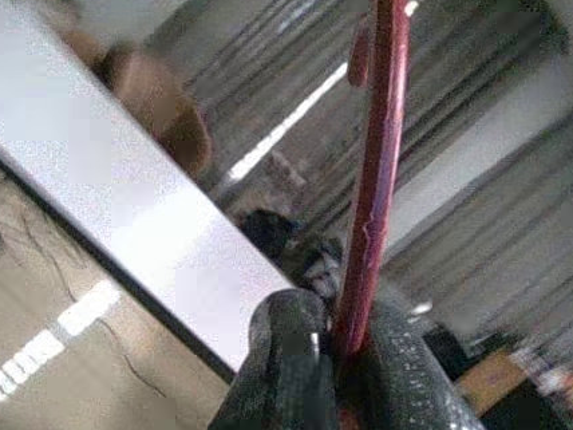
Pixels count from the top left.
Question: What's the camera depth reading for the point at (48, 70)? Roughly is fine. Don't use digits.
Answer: ninety-eight centimetres

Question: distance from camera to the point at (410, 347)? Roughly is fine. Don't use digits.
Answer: seven centimetres

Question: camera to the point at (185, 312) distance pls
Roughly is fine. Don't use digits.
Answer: sixty-nine centimetres

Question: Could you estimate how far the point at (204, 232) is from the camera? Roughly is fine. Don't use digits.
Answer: one hundred five centimetres

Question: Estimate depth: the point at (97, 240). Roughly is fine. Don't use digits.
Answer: sixty-four centimetres

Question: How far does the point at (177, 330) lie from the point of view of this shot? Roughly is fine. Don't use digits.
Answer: sixty-seven centimetres

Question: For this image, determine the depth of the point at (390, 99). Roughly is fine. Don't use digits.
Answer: seven centimetres

